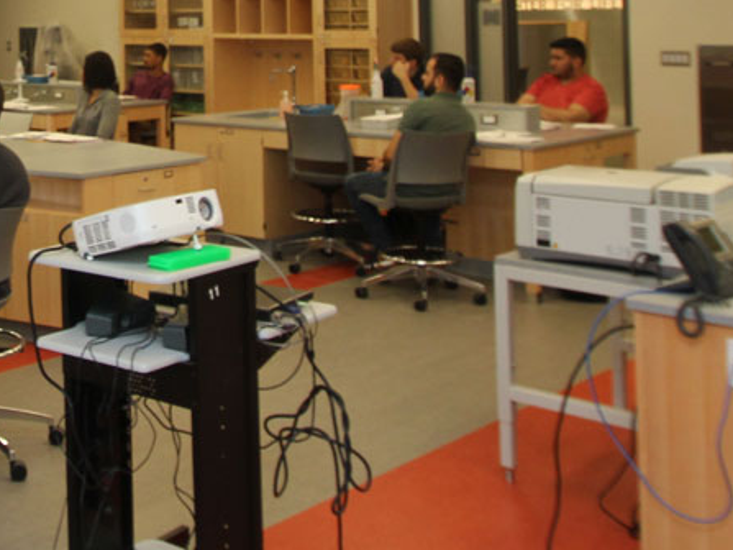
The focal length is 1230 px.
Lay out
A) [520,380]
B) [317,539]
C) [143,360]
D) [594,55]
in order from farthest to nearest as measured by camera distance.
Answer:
[594,55], [520,380], [317,539], [143,360]

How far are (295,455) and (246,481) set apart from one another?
1.60 m

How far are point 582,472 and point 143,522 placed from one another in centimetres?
155

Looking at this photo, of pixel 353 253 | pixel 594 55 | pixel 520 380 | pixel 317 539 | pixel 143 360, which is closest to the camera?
pixel 143 360

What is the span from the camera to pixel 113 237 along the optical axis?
2.71 m

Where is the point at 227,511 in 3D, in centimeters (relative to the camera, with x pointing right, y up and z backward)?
(-32, -54, -288)

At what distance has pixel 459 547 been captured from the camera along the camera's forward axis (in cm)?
384

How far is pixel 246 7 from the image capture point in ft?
38.4

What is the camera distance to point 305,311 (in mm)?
3114

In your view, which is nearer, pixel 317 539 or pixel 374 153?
pixel 317 539

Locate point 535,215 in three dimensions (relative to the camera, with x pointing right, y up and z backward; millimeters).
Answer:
(529, 196, -4126)

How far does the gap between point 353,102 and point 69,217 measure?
274cm

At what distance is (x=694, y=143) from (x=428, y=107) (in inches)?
143

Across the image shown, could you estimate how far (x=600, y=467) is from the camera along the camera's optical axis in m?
4.54

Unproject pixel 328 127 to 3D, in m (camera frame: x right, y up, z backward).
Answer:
(-0.23, 0.87, -7.34)

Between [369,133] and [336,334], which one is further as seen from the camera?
[369,133]

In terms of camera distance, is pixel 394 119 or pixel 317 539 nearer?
pixel 317 539

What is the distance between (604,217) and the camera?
157 inches

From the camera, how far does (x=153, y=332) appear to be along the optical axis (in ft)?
9.51

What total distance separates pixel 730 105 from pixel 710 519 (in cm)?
690

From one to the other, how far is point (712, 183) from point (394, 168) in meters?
3.01

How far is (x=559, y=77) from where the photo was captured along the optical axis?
27.8 ft

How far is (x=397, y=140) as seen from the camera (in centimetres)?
680
